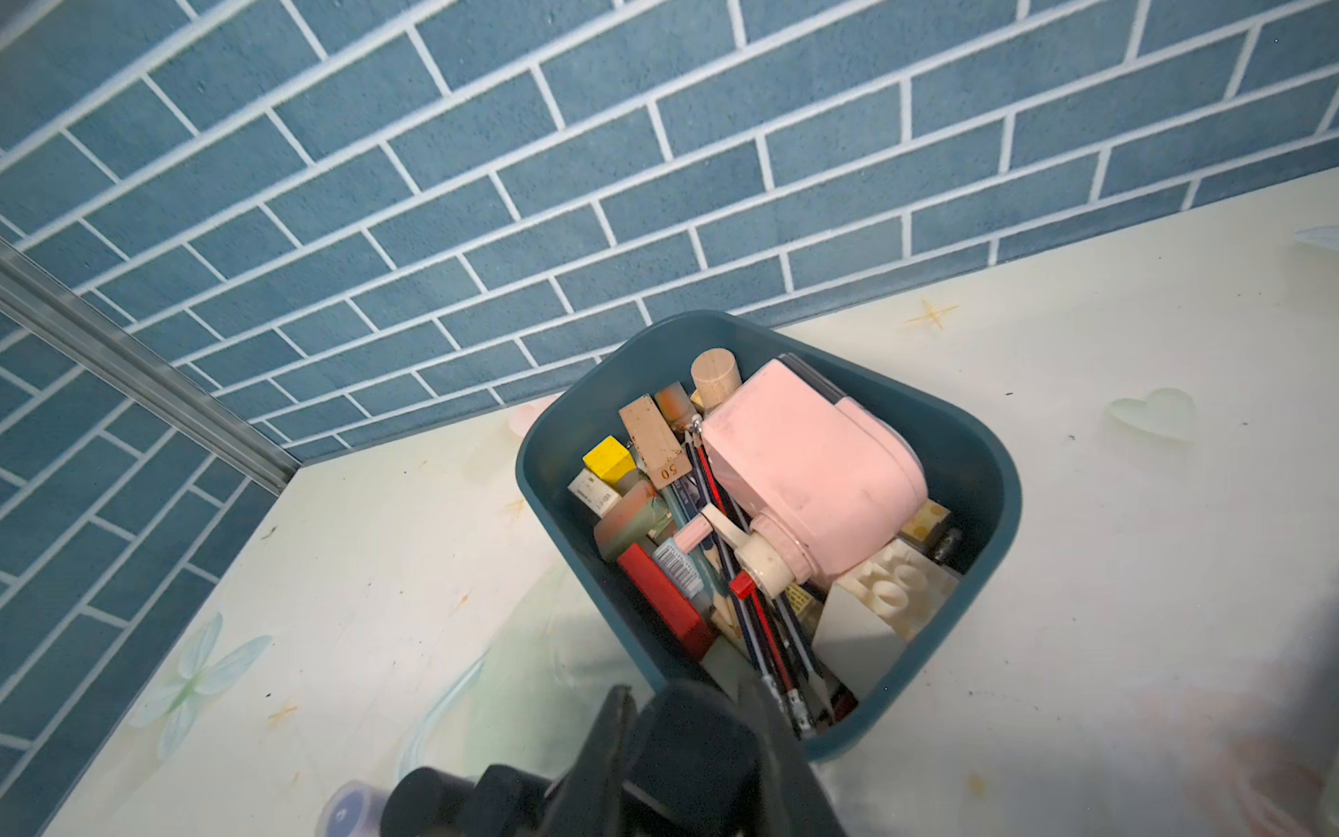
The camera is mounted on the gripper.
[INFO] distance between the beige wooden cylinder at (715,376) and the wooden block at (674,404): 4.0 cm
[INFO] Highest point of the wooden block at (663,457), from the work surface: 4.3 cm
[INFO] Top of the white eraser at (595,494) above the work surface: 3.1 cm
